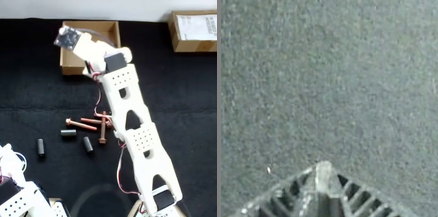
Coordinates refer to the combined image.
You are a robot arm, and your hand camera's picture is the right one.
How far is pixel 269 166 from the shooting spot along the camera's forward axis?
15.7 cm

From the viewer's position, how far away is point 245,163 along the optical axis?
15.7 cm

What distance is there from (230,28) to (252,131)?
3.7 cm

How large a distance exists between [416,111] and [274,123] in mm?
47

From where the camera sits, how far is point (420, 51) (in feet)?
0.547

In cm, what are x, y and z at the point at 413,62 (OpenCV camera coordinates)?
(2.9, -1.6, 16.6)

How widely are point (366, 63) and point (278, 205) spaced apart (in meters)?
0.072

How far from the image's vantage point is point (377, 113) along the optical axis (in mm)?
161

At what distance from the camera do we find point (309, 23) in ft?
0.557

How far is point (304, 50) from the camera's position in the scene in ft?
0.548

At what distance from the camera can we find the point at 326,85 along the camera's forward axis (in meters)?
0.164

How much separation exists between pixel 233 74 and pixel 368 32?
1.89 inches

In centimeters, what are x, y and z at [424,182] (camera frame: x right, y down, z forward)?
(3.1, 2.4, 15.5)

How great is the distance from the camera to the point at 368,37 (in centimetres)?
16.8

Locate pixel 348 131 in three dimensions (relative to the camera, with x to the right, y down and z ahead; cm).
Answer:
(0.6, 0.7, 16.0)

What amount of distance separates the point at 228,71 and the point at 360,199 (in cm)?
7.5

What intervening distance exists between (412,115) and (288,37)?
50 mm

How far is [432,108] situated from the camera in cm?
16.2
